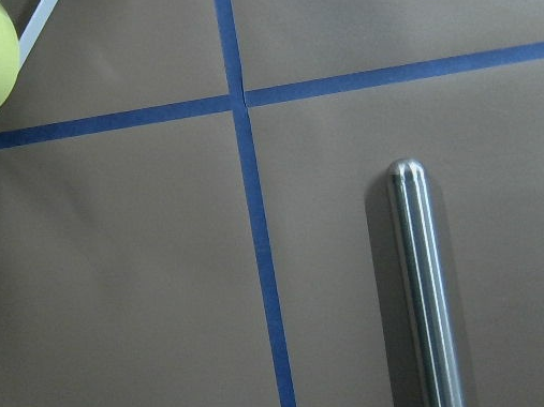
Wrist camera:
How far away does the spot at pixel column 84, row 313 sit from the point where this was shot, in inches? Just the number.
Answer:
12.2
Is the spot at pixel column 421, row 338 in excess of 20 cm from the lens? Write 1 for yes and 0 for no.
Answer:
1
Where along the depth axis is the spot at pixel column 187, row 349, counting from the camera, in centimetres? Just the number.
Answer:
31.3
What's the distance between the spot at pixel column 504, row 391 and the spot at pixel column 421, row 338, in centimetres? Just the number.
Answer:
7.1
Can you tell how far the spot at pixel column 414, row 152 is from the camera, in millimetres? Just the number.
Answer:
307
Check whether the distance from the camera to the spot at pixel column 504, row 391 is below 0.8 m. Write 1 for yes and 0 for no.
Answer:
1
